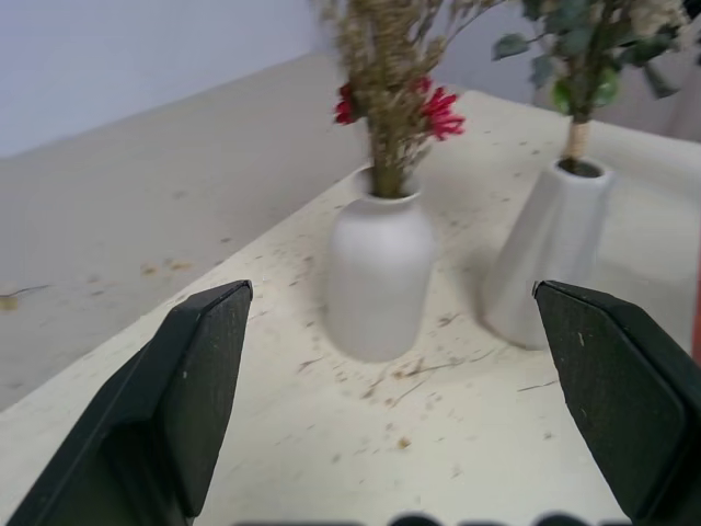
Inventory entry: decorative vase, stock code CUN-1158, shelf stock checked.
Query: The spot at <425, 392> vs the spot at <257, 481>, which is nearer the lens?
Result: spot at <257, 481>
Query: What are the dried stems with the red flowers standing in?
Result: They are standing in a white vase with a rounded body.
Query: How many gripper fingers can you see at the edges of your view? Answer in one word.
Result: Two
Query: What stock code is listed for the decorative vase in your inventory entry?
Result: The stock code listed is CUN-1158.
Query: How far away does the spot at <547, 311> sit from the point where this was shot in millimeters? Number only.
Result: 100
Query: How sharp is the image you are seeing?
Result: Slightly blurry and soft
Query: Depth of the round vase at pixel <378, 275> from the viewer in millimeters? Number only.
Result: 291
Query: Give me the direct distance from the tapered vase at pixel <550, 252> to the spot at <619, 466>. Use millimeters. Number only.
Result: 255
